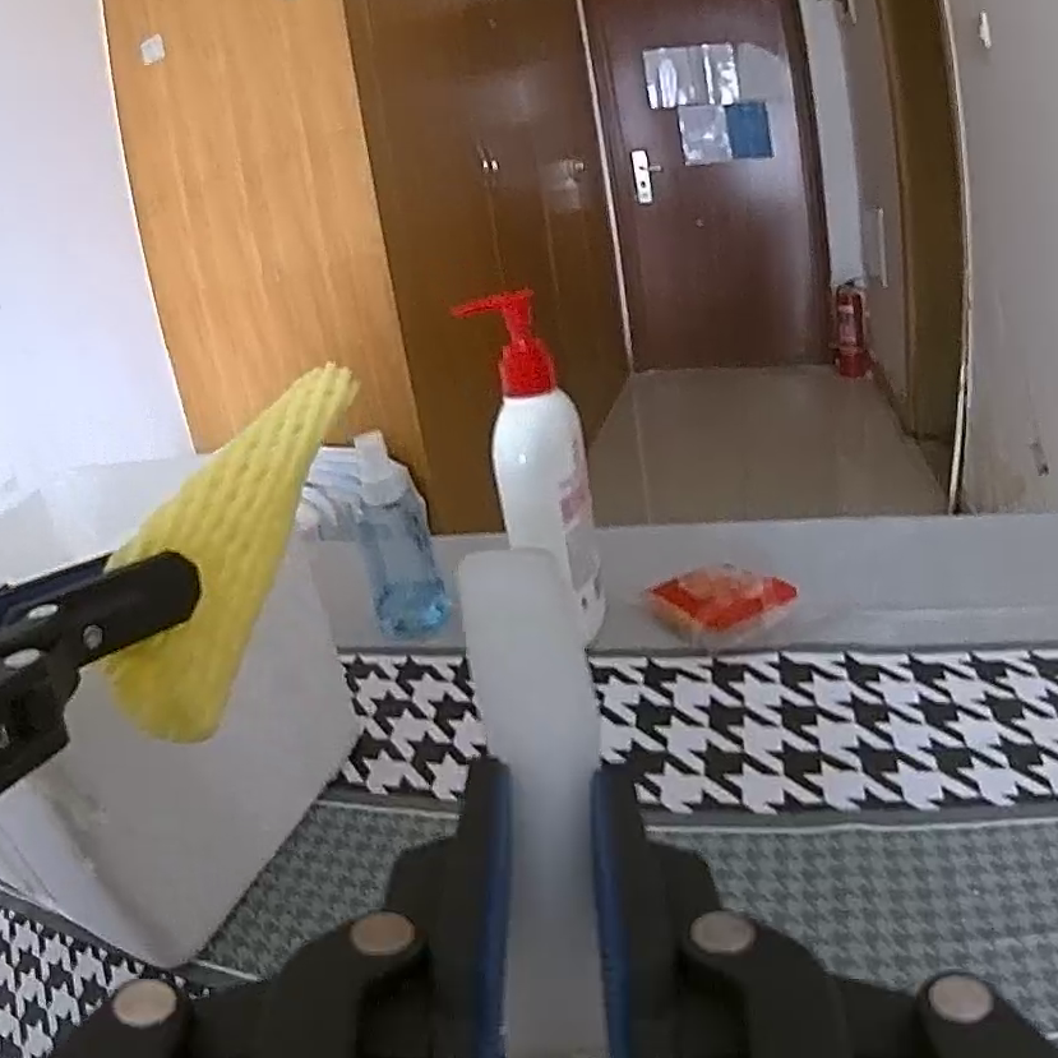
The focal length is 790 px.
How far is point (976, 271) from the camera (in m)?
1.659
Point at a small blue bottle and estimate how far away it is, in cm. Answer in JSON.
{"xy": [400, 557], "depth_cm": 47.0}
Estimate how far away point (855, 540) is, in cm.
50.8
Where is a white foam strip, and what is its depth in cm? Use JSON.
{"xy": [527, 684], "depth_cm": 14.4}
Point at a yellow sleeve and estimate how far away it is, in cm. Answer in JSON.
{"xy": [223, 580], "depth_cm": 19.6}
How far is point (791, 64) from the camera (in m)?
2.962
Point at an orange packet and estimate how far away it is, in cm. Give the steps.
Location: (720, 599)
Edges: (648, 606), (797, 597)
Span in the image = √((797 − 648)² + (606 − 597)²) = 149 px
Actual span ≈ 8.7 cm
Distance = focal length × actual span / span in the image = 790 × 8.7 / 149 = 46.1 cm
